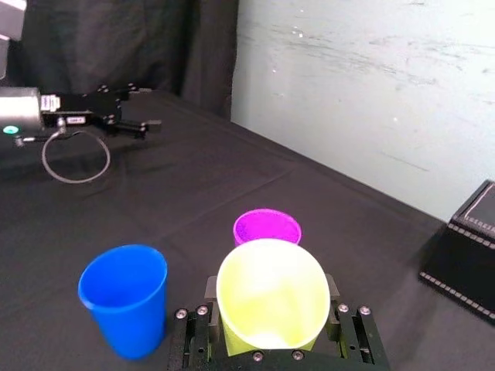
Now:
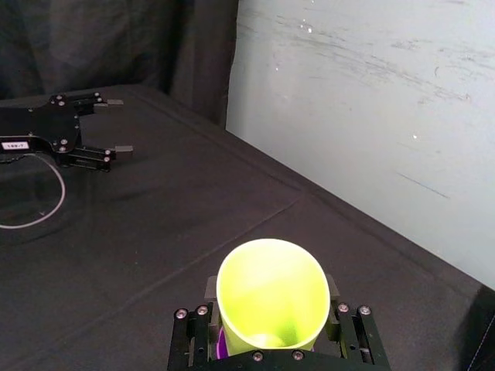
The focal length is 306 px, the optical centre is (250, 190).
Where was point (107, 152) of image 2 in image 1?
[142, 124]
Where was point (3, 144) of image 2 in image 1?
[67, 118]
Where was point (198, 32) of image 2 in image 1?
[204, 42]
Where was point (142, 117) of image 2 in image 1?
[160, 113]
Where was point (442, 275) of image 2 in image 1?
[412, 216]
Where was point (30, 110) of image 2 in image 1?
[84, 95]
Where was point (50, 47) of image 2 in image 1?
[80, 59]
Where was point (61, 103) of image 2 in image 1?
[106, 90]
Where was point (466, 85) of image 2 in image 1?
[433, 71]
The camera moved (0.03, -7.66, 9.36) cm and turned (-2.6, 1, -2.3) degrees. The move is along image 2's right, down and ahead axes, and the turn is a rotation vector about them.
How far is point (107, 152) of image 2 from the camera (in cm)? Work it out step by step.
Match in image 1: (142, 124)
Lens distortion: small
Corrected for the turn = (142, 124) rotated by (2.6, -1, 2.3) degrees = (138, 104)
Shift in y = 104 - 152 = -48 px
Pixels from centre = 104 - 190 = -86 px
Depth = (focal length * move down - pixels from centre * move ahead) / shift = (306 * (-7.66) - (-86) * 9.36) / (-48) = (-2343.96 - (-804.96)) / (-48) = -1539 / (-48) = 32.1 cm
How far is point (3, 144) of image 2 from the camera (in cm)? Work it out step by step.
Match in image 1: (67, 118)
Lens distortion: small
Corrected for the turn = (67, 118) rotated by (2.6, -1, 2.3) degrees = (61, 95)
Shift in x = 61 - 3 = 58 px
Pixels from centre = 61 - 250 = -189 px
Depth = (focal length * move right - pixels from centre * move ahead) / shift = (306 * 0.03 - (-189) * 9.36) / 58 = (9.18 - (-1769.04)) / 58 = 1778.22 / 58 = 30.7 cm
